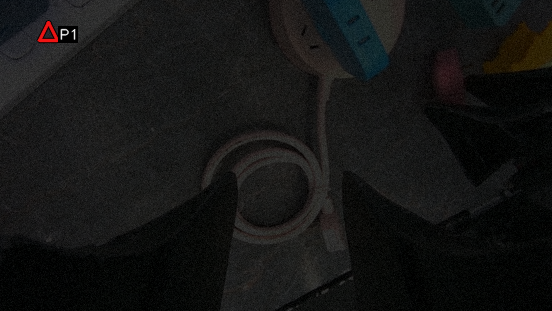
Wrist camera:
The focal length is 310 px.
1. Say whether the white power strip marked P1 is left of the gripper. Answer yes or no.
Yes
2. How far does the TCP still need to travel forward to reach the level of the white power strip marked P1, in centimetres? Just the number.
6.7
